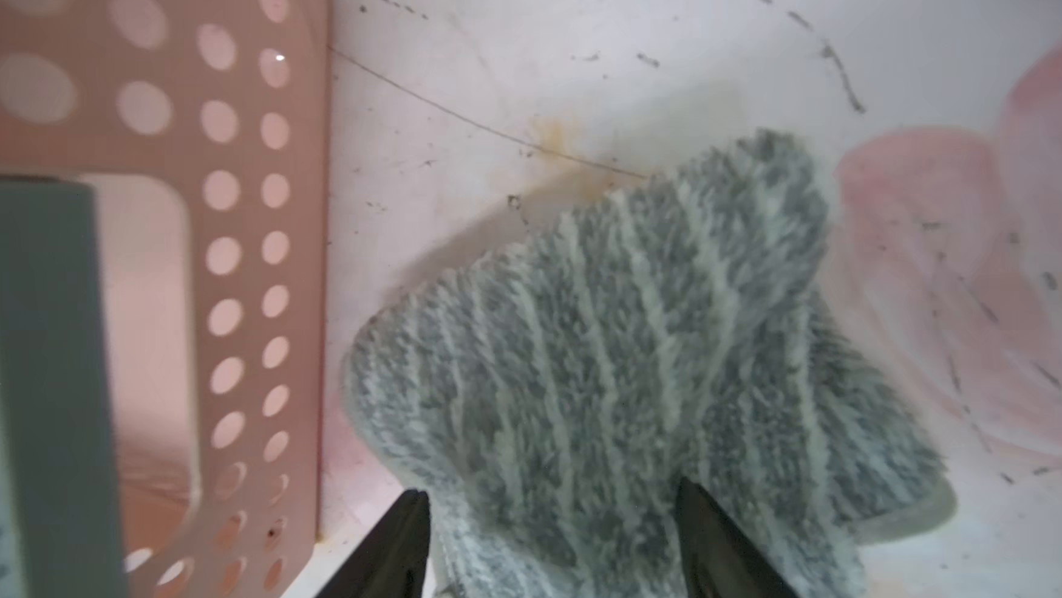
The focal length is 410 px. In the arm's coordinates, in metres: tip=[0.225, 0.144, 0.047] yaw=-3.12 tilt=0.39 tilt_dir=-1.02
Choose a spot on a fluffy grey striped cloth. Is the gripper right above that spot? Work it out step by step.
Fluffy grey striped cloth: pixel (632, 353)
Going straight down, the gripper lands at: (550, 512)
Error right in the picture: about 0.018 m
Error up in the picture: about 0.037 m
Picture right, in the arm's axes = (cos(yaw), sin(yaw)) = (cos(-3.12), sin(-3.12)) = (-1.000, -0.022)
Picture up, in the arm's axes = (-sin(yaw), cos(yaw)) = (0.022, -1.000)
Move = error right * picture right + error up * picture up = 0.018 * (-1.000, -0.022) + 0.037 * (0.022, -1.000) = (-0.017, -0.037) m
Target = tip + move = (0.225, 0.144) + (-0.017, -0.037) = (0.208, 0.107) m
Distance to move = sqrt((-0.017)^2 + (-0.037)^2) = 0.041 m
Lined up (within 0.02 m)? 0.041 >= 0.02, so no
